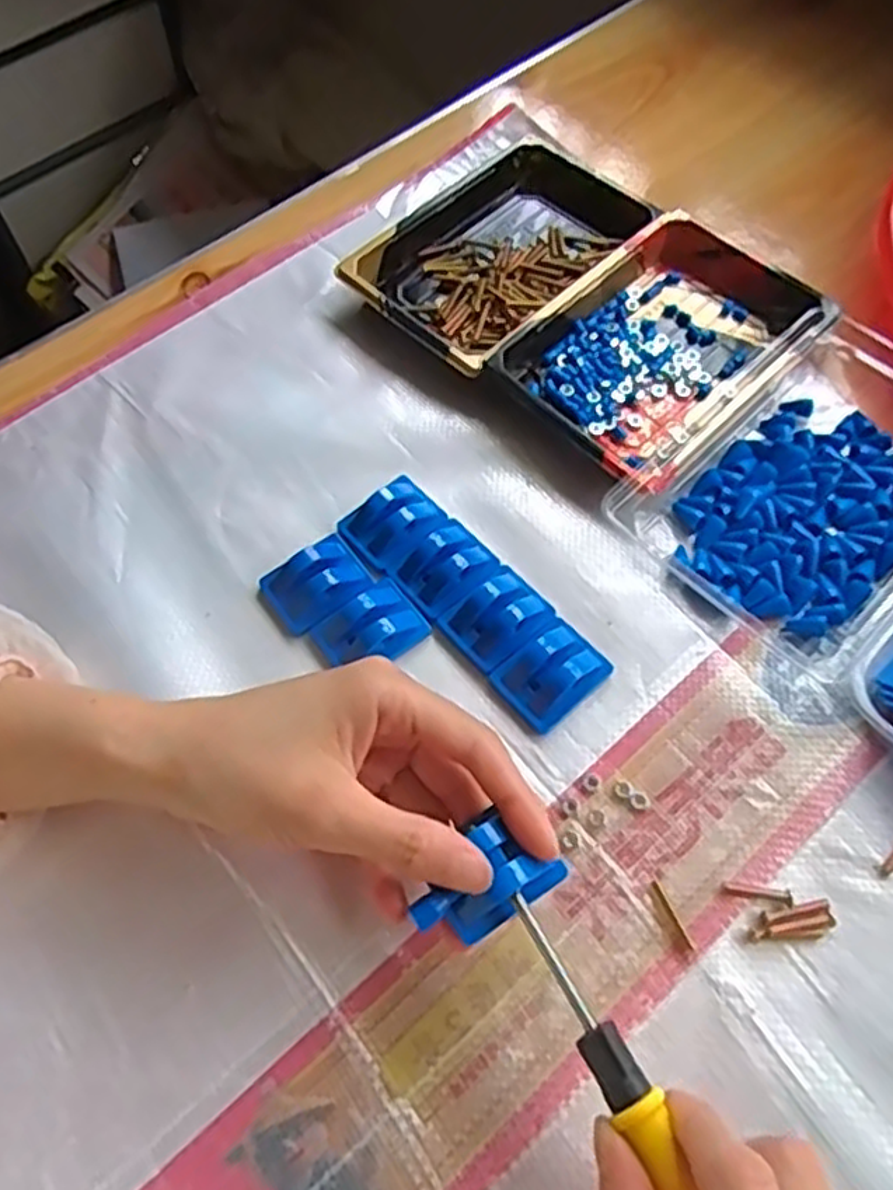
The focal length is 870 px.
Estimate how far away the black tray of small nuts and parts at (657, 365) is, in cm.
44.9
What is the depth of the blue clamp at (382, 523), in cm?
41.0
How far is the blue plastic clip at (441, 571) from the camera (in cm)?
39.7
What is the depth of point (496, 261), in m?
0.483
